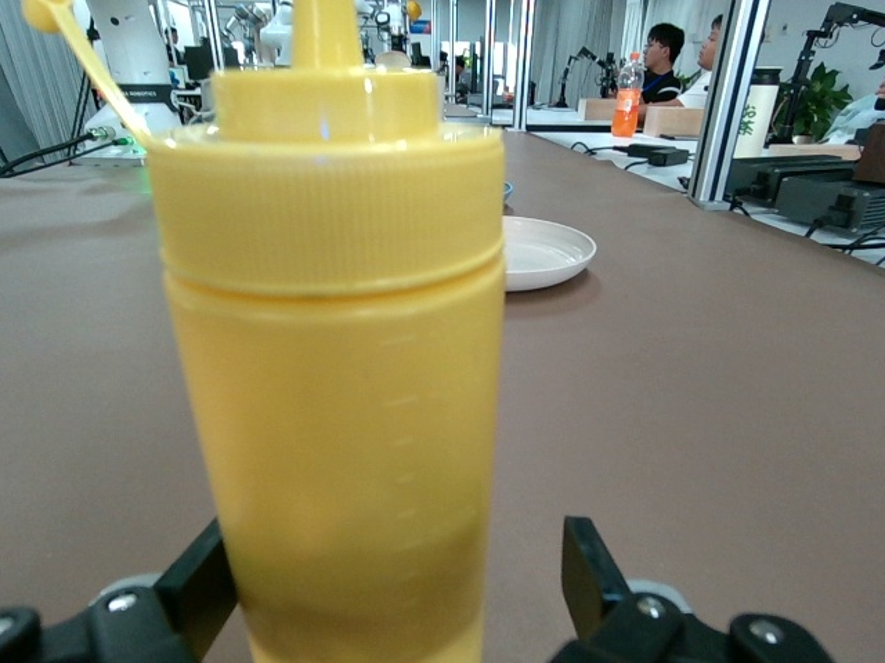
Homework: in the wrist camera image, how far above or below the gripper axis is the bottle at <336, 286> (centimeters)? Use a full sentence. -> In the eye-in-hand camera, the up/down gap between the gripper's aim and the bottle at <336, 286> is 8 cm up.
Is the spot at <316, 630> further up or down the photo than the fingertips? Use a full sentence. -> The spot at <316, 630> is further down in the photo.
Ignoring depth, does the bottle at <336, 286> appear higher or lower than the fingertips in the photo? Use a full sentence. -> In the photo, the bottle at <336, 286> appears higher than the fingertips.
